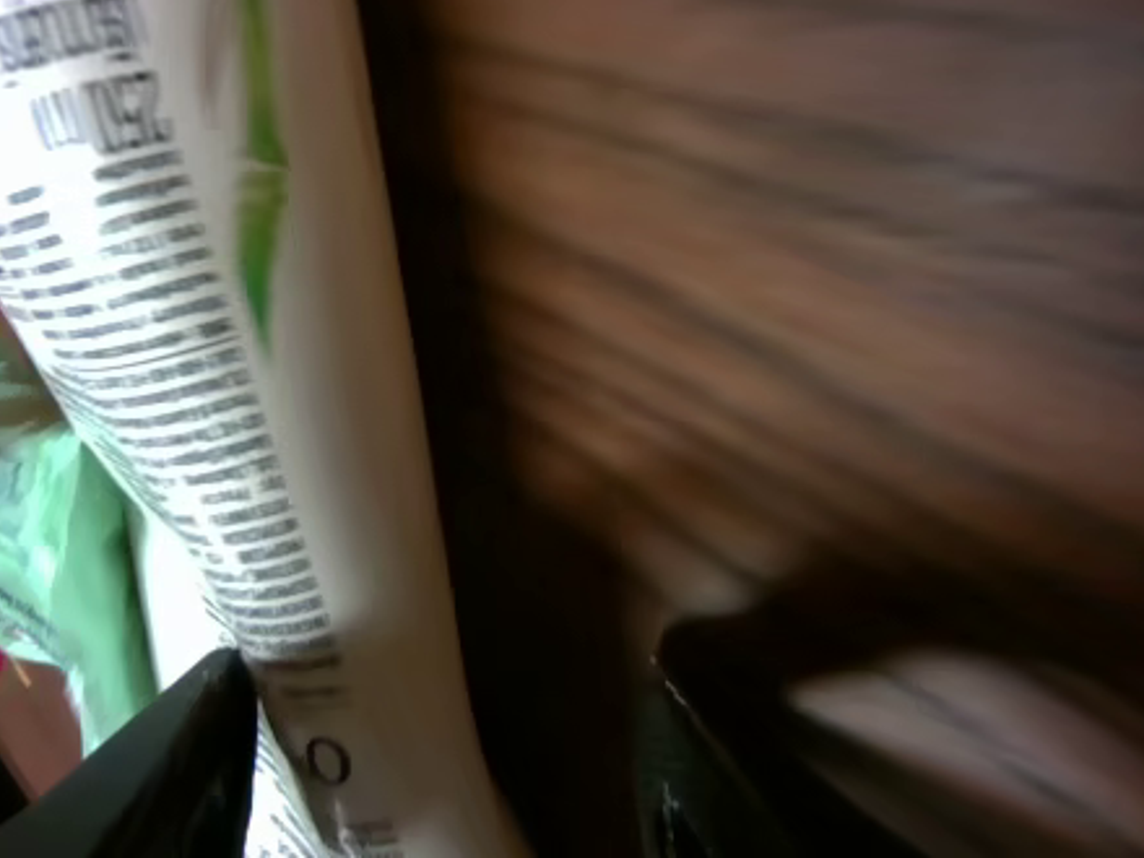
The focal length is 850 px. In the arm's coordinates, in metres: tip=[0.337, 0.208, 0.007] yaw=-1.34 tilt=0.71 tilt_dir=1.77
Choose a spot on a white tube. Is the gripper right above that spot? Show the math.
White tube: at (110, 63)
Spot straight below the gripper: (458, 684)
Gap right in the picture ≈ -0.027 m
Gap up in the picture ≈ 0.066 m
Picture right, in the arm's axes = (cos(yaw), sin(yaw)) = (cos(-1.34), sin(-1.34)) = (0.229, -0.973)
Picture up, in the arm's axes = (-sin(yaw), cos(yaw)) = (0.973, 0.229)
Move = gap right · picture right + gap up · picture up = -0.027 · (0.229, -0.973) + 0.066 · (0.973, 0.229) = (0.058, 0.041) m
New position = tip + move = (0.337, 0.208) + (0.058, 0.041) = (0.395, 0.249) m
Length of the move = √(0.058² + 0.041²) = 0.071 m
Lined up (within 0.02 m)? 0.071 ≥ 0.02, so no
